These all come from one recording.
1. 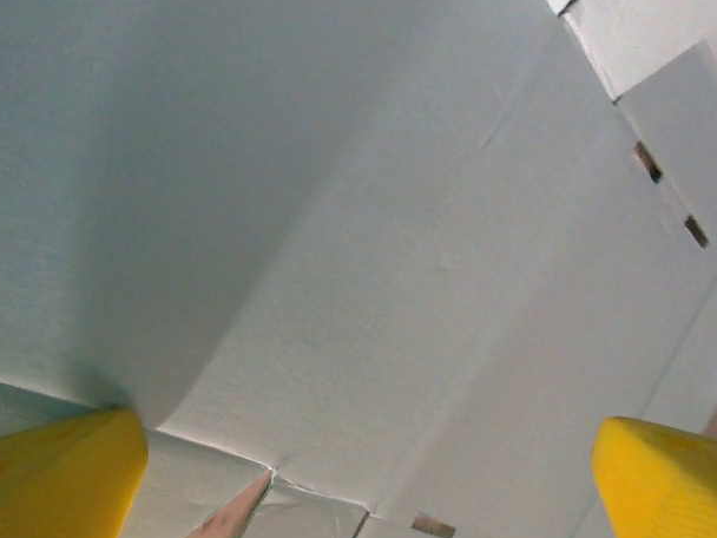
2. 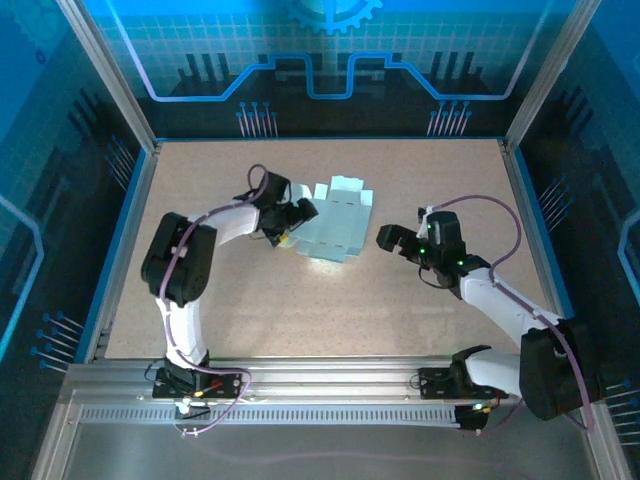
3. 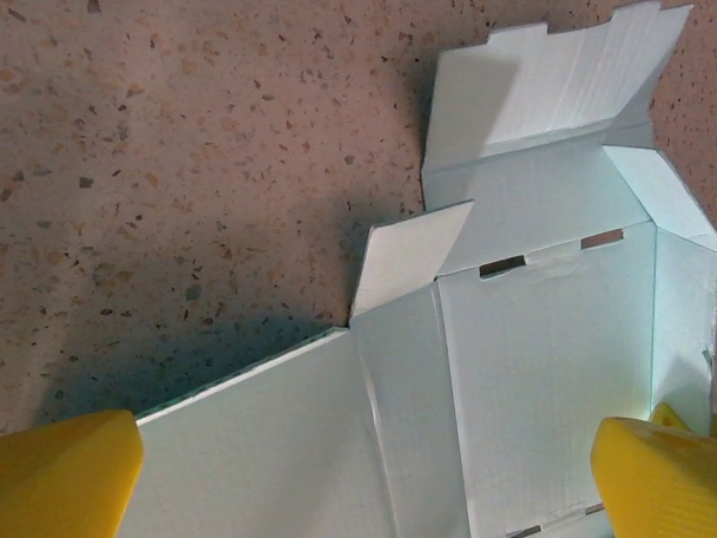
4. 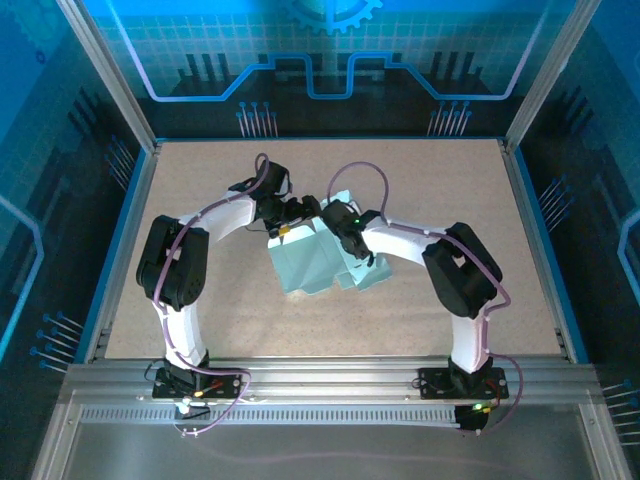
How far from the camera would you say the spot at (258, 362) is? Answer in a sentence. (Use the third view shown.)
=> The range from the camera to the spot at (258, 362) is 0.145 meters.
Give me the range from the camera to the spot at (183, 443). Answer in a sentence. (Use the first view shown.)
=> Relative to the camera, the spot at (183, 443) sits at a depth of 0.102 meters.
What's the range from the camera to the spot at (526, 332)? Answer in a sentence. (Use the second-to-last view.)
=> The depth at the spot at (526, 332) is 0.190 meters.
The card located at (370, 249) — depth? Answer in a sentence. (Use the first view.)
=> The distance between the lens and the card located at (370, 249) is 0.115 meters.
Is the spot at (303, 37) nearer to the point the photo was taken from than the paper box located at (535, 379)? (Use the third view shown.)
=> Yes.
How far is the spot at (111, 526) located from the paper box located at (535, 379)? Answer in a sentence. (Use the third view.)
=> Measured point to point, the spot at (111, 526) and the paper box located at (535, 379) are 0.167 meters apart.
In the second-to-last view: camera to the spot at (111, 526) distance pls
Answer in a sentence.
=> The spot at (111, 526) lies at roughly 0.085 meters from the camera.
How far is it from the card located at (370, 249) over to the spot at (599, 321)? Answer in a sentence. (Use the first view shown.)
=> The card located at (370, 249) and the spot at (599, 321) sit about 0.114 meters from each other.
